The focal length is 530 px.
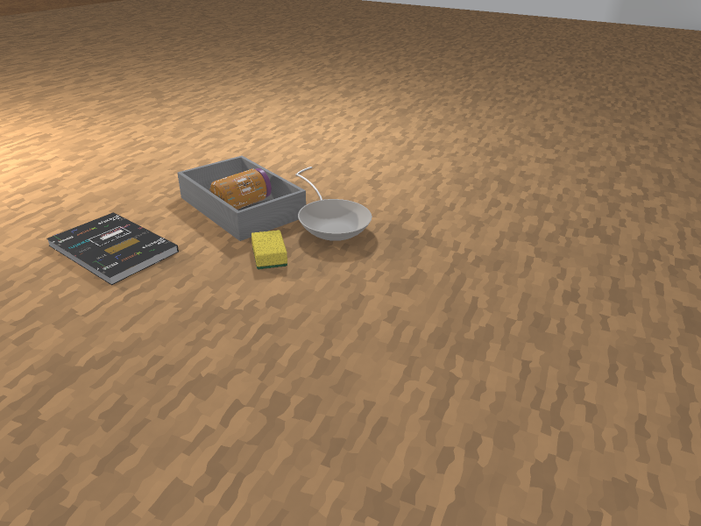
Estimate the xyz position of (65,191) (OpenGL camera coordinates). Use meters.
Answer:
(-0.788, 0.197, -1.450)

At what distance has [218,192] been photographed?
131.3 cm

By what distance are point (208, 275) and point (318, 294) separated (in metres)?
0.245

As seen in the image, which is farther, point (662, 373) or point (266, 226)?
point (266, 226)

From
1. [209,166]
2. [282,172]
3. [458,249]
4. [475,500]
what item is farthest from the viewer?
[282,172]

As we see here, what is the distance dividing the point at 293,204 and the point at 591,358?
0.759m

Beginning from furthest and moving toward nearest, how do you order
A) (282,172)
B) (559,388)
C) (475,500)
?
(282,172) → (559,388) → (475,500)

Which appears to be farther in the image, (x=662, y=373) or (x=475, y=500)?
(x=662, y=373)

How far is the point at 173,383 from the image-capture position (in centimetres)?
86.6

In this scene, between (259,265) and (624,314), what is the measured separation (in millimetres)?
765

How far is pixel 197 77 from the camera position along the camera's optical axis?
2.533 meters

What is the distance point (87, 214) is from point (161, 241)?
0.943 ft

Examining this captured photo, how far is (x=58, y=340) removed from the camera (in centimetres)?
94.4

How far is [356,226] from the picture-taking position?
1317mm

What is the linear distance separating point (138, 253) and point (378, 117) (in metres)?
1.244

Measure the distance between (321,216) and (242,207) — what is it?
20.7 centimetres

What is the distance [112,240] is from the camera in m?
1.202

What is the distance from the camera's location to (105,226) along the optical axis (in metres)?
1.255

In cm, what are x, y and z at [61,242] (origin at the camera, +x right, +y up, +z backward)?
(-65.3, 4.7, -118.8)

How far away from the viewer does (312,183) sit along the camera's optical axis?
1.547 meters

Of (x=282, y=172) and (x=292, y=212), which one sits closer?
(x=292, y=212)

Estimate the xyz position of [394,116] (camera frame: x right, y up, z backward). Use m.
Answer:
(0.179, 0.593, -2.122)

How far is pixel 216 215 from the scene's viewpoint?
130.4cm
